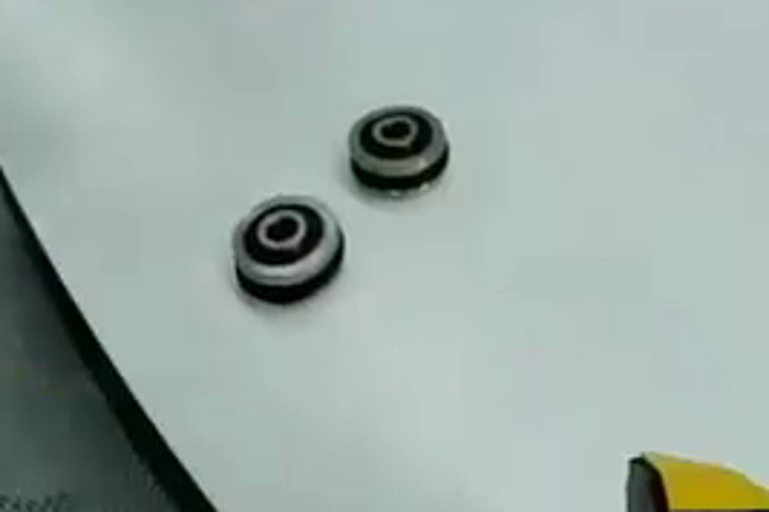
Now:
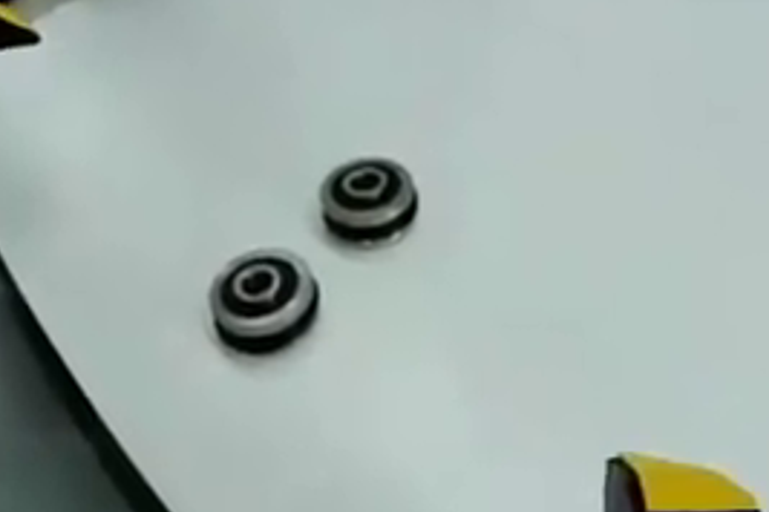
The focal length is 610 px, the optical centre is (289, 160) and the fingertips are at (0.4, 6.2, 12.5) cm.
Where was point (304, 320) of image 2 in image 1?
[328, 271]
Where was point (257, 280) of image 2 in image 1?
[282, 227]
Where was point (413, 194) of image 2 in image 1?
[444, 145]
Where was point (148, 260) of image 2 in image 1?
[168, 203]
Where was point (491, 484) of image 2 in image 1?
[513, 457]
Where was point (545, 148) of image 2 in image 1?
[579, 107]
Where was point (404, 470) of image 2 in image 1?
[426, 435]
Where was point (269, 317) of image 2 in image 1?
[292, 267]
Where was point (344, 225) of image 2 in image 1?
[372, 174]
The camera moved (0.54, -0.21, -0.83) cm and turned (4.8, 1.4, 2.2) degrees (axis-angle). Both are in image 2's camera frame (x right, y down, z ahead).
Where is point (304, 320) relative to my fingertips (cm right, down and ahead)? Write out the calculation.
Same point in image 1: (328, 271)
Lens distortion: small
Corrected for the turn = (328, 271) rotated by (-4.8, -1.4, -2.2) degrees = (319, 323)
Disparity in x = 319 − 304 = 15 px
Pixels from centre = 319 − 289 = 30 px
Depth = (focal length × move right − pixels from centre × move ahead) / disparity = (610 × 0.54 − 30 × (-0.83)) / 15 = (329.4 − (-24.9)) / 15 = 354.3 / 15 = 23.6 cm
Right of the camera ≈ 0.6 cm
Down from the camera ≈ 6.4 cm
From the fingertips = (right, down, depth) − fingertips = (0.6, 6.4, 23.6) − (0.4, 6.2, 12.5) = (0.2, 0.2, 11.1) cm
Is that point where the fingertips would close? no
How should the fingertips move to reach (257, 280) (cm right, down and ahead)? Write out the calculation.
Same point in image 1: (282, 227)
Lens distortion: small
Corrected for the turn = (282, 227) rotated by (-4.8, -1.4, -2.2) degrees = (270, 280)
Disparity in x = 270 − 257 = 13 px
Pixels from centre = 270 − 289 = -19 px
Depth = (focal length × move right − pixels from centre × move ahead) / disparity = (610 × 0.54 − (-19) × (-0.83)) / 13 = (329.4 − 15.77) / 13 = 313.63 / 13 = 24.1 cm
Right of the camera = (x − centre x) × depth / focal length = (257 − 289) × 24.1 / 610 = -1.3 cm
Down from the camera = (y − centre y) × depth / focal length = (280 − 160) × 24.1 / 610 = 4.7 cm
From the fingertips = (right, down, depth) − fingertips = (-1.3, 4.7, 24.1) − (0.4, 6.2, 12.5) = (-1.7, -1.5, 11.6) cm
Is that point where the fingertips would close? no
